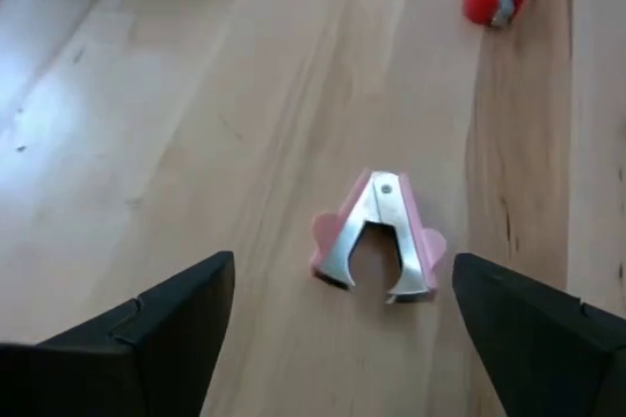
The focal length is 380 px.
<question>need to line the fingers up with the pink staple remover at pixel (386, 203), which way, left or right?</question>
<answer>Right</answer>
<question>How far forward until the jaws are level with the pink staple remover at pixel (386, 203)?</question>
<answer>Around 45 mm</answer>
